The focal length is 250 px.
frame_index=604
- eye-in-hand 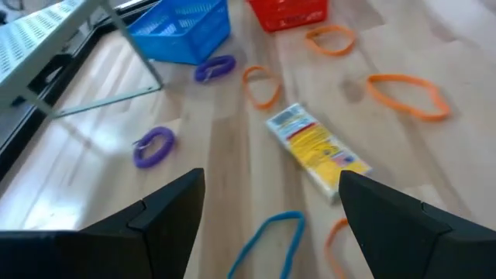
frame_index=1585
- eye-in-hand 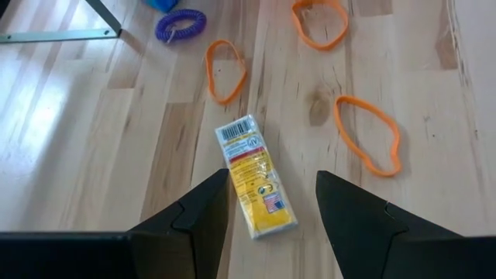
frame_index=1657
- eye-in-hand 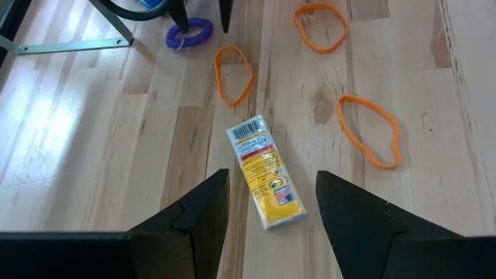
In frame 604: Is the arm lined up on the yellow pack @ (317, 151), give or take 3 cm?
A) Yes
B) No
B
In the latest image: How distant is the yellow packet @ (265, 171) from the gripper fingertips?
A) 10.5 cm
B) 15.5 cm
A
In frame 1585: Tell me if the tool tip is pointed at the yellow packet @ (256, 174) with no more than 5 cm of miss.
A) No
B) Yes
B
